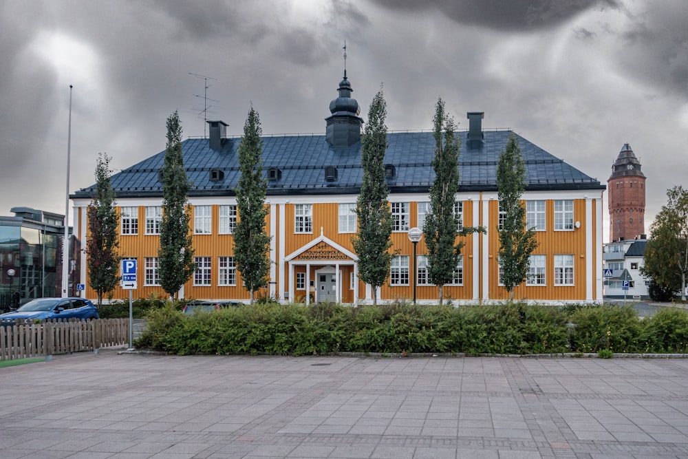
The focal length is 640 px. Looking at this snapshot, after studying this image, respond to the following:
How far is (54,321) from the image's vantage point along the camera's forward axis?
755 inches

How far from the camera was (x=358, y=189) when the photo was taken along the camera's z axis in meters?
39.2

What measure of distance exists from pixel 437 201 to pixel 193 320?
18.4 metres

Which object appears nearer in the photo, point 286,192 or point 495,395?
point 495,395

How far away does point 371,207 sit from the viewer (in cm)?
3300

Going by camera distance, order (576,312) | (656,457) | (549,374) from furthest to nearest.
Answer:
(576,312)
(549,374)
(656,457)

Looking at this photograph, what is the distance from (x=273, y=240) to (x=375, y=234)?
375 inches

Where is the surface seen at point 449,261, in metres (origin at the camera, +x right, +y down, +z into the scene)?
(5.58, 1.67, 33.72)

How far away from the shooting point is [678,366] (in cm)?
1449

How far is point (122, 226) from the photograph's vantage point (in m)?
41.8

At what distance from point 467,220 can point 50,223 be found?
90.6 feet

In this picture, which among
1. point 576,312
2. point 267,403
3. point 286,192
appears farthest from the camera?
point 286,192

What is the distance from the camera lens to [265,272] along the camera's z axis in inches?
1323

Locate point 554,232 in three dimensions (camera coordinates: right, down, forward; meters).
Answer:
(12.48, 0.20, 37.75)

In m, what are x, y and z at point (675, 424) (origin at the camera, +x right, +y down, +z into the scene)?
(4.52, 2.67, 8.70)

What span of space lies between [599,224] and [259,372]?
28.8 m

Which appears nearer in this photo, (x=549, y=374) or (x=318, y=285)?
(x=549, y=374)

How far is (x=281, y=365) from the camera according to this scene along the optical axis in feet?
51.0

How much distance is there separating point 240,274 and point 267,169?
9.59 m

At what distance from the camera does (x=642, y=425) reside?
867 cm

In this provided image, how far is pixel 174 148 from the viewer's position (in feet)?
119

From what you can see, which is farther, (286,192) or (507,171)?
(286,192)

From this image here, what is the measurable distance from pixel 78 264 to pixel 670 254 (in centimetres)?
5117
